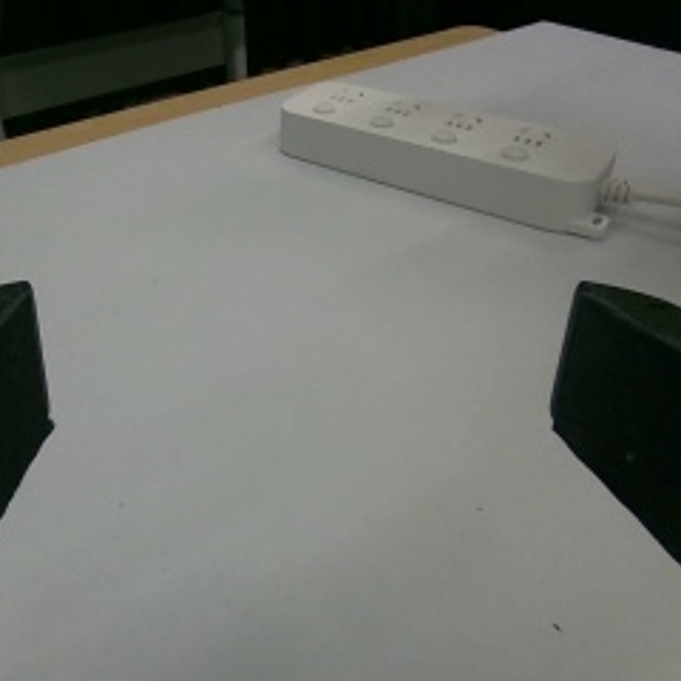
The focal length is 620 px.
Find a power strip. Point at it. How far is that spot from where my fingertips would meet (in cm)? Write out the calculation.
Where the fingertips would meet: at (310, 351), depth ≈ 11.2 cm
Power strip: at (520, 171), depth ≈ 33.6 cm
Ahead = object depth - fingertip depth = 33.6 - 11.2 = 22.4 cm
Right of the fingertips ≈ 13.5 cm
Down from the fingertips ≈ -9.5 cm
Total distance = √(ahead² + right² + down²) = √(22.4² + 13.5² + (-9.5)²) = 27.8 cm
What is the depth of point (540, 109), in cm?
48.8
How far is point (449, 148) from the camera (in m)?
0.359
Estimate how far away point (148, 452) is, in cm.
23.5
